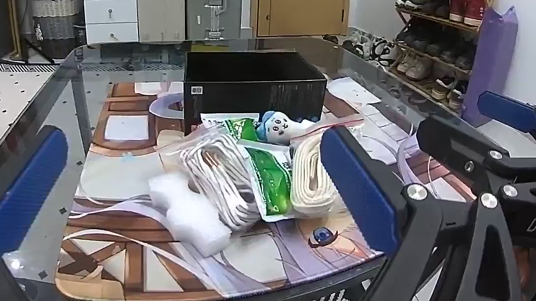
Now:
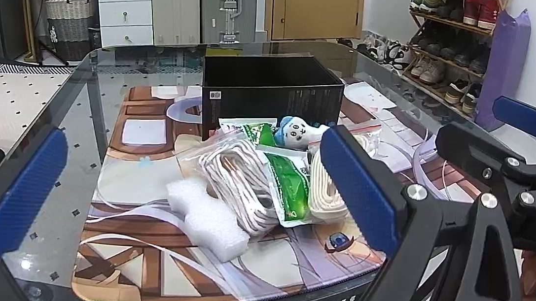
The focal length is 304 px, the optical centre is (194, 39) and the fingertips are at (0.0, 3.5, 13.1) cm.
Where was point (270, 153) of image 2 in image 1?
[251, 148]
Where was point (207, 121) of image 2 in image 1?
[189, 116]
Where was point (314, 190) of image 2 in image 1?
[296, 185]
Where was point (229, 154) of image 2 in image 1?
[210, 149]
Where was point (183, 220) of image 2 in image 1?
[165, 215]
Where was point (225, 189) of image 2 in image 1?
[206, 184]
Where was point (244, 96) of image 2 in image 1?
[226, 91]
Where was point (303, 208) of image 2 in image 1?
[285, 202]
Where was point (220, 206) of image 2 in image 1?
[201, 201]
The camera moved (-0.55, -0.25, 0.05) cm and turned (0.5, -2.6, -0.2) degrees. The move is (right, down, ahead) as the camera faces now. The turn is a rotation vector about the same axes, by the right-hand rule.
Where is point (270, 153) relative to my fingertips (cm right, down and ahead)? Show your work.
Match in image 1: (251, 148)
Lens distortion: small
Corrected for the turn = (251, 148) rotated by (-0.5, 2.6, 0.2) degrees = (265, 152)
Parallax in x = 265 − 270 = -5 px, too small to triangulate
Depth ≈ 25.0 cm
Right of the camera ≈ 6.8 cm
Down from the camera ≈ 10.1 cm
Offset = (right, down, depth) − fingertips = (6.8, 10.1, 25.0) − (0.0, 3.5, 13.1) = (6.8, 6.6, 11.9) cm
Between the fingers? no
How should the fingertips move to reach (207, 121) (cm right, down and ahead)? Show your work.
Match in image 1: (189, 116)
Lens distortion: small
Corrected for the turn = (189, 116) rotated by (-0.5, 2.6, 0.2) degrees = (203, 119)
Parallax in x = 203 − 207 = -4 px, too small to triangulate
Depth ≈ 35.1 cm
Right of the camera ≈ 1.5 cm
Down from the camera ≈ 9.7 cm
Offset = (right, down, depth) − fingertips = (1.5, 9.7, 35.1) − (0.0, 3.5, 13.1) = (1.5, 6.2, 22.0) cm
Between the fingers? no
